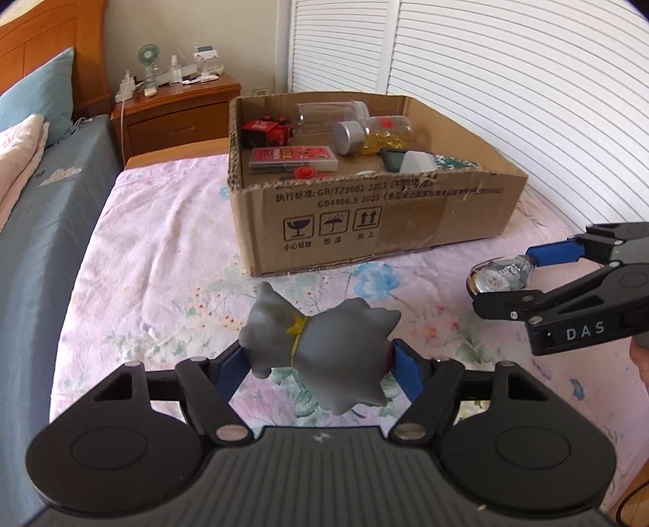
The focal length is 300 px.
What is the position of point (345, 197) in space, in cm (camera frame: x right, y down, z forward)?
(1.6, -4.7, 18.5)

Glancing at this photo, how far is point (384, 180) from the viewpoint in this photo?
0.183 metres

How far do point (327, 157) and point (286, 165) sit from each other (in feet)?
0.143

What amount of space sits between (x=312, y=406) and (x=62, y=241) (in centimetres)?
51.7

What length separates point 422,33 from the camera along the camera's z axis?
513 mm

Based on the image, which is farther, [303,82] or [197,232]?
[303,82]

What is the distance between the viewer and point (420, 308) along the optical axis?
0.209m

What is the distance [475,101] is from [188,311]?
0.634 m

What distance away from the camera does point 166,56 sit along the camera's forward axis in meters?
0.934

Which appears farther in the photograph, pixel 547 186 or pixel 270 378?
pixel 547 186

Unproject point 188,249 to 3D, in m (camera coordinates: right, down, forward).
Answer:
(-0.111, -0.019, 0.237)

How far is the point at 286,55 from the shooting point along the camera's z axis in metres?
1.173

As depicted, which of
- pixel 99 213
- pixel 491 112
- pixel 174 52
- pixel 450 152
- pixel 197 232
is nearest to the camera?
pixel 197 232

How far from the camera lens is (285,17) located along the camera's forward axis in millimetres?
1026

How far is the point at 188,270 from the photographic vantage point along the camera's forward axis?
8.73 inches

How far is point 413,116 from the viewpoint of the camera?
378 millimetres

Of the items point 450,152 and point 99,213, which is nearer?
point 450,152

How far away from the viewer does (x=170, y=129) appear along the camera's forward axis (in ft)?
2.892

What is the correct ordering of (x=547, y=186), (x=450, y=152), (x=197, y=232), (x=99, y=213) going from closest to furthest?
(x=197, y=232) → (x=450, y=152) → (x=547, y=186) → (x=99, y=213)

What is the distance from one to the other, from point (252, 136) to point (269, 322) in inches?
10.69

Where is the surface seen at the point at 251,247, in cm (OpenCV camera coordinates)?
(-4.5, -1.7, 19.3)

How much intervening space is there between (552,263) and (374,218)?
162mm

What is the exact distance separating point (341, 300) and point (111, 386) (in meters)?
0.160
